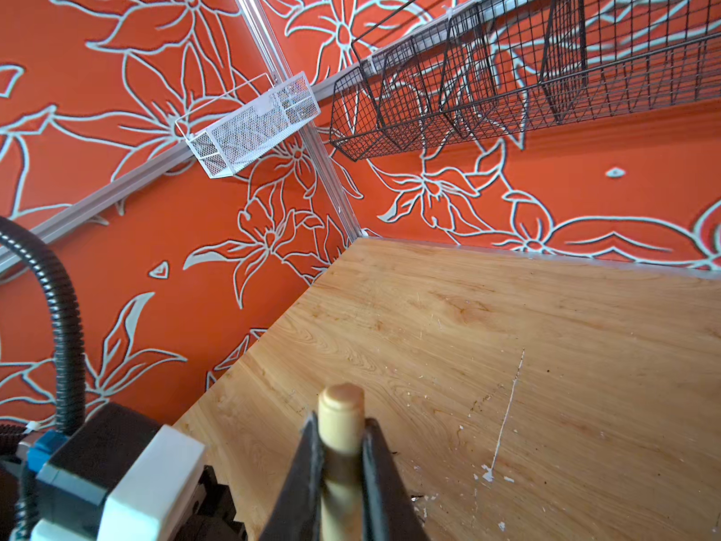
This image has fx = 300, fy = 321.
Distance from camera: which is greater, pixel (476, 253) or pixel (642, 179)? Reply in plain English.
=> Pixel (476, 253) is farther.
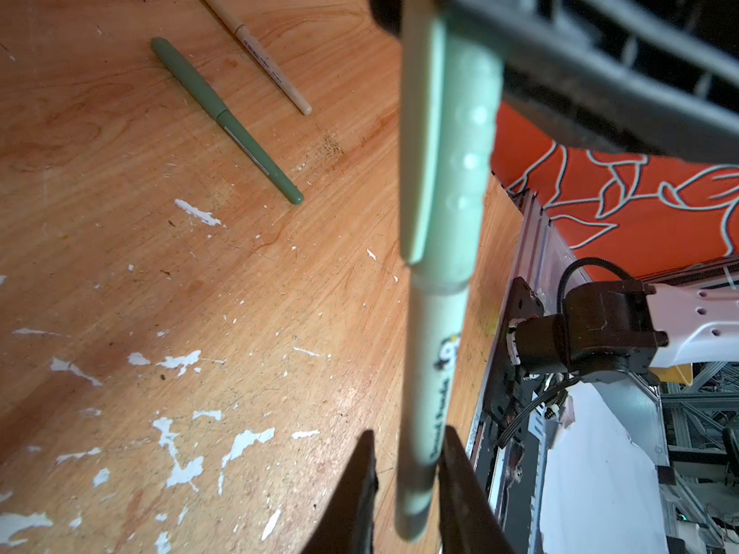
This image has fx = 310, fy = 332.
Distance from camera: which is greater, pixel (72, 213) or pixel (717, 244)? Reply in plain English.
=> Pixel (717, 244) is farther.
